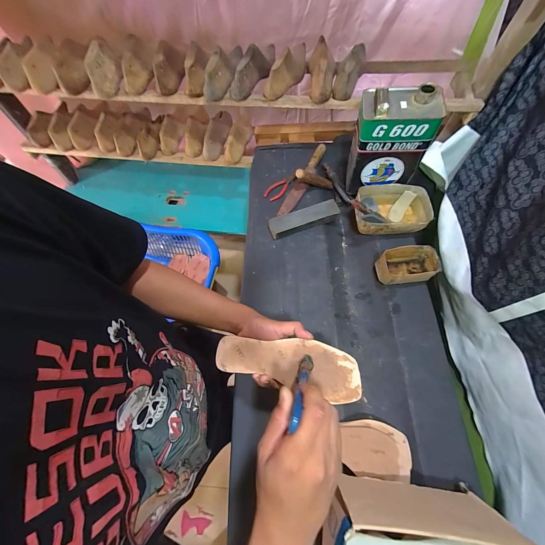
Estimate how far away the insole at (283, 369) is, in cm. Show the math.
Edge pixels: (219, 341), (361, 384)
Physical size ≈ 24.0 cm
Apparent size = sqrt((361 - 219)^2 + (384 - 341)^2) = 148 px
Focal length ≈ 240 px
Depth = focal length * physical size / apparent size = 240 * 24.0 / 148 = 38.9 cm
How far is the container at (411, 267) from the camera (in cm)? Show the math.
Edge pixels: (374, 267), (440, 261)
Physical size ≈ 16.1 cm
Apparent size = sqrt((440 - 374)^2 + (267 - 261)^2) = 66 px
Depth = focal length * physical size / apparent size = 240 * 16.1 / 66 = 58.5 cm
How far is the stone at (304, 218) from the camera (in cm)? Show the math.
Edge pixels: (269, 230), (338, 206)
Physical size ≈ 20.5 cm
Apparent size = sqrt((338 - 269)^2 + (230 - 206)^2) = 73 px
Depth = focal length * physical size / apparent size = 240 * 20.5 / 73 = 67.4 cm
